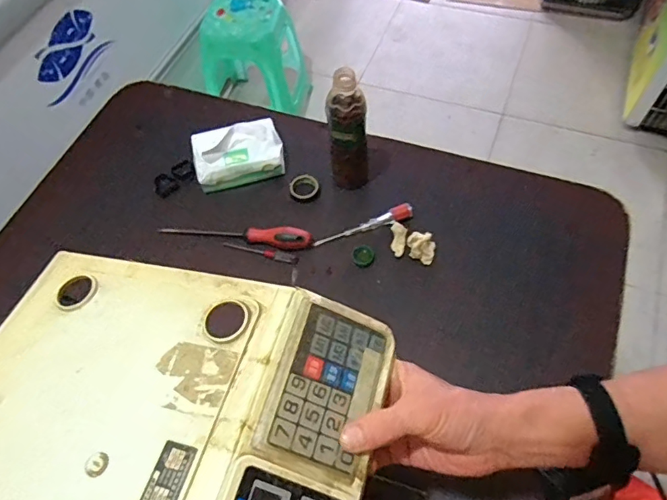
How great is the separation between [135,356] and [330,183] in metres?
0.501

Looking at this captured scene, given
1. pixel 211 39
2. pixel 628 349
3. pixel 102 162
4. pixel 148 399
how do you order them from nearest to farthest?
pixel 148 399
pixel 102 162
pixel 628 349
pixel 211 39

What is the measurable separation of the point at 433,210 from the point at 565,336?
0.863 feet

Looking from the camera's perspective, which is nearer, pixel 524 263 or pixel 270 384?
pixel 270 384

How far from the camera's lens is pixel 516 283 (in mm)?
719

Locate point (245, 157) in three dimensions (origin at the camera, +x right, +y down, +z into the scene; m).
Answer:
(-0.143, -0.150, 0.794)

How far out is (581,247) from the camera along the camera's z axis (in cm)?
73.5

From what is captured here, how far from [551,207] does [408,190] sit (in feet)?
0.743

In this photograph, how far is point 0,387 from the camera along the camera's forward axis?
14.97 inches

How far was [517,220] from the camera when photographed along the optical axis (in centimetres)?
76.6

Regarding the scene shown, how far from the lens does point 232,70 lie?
6.403 feet

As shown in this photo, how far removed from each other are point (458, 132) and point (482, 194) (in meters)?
1.240

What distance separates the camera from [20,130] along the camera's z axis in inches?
60.14

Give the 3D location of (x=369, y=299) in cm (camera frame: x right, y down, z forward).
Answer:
(5.2, 7.2, 70.9)

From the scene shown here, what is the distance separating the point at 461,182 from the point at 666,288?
1.193 meters

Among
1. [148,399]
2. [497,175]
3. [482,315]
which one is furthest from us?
[497,175]

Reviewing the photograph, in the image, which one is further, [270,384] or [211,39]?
[211,39]

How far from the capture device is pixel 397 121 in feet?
6.558

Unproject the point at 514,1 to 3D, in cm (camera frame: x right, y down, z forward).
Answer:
(78.2, -107.5, 211.2)

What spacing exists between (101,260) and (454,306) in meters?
0.474

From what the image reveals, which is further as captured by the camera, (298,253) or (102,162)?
(102,162)

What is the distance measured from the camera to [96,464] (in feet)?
1.089

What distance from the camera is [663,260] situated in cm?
161.0
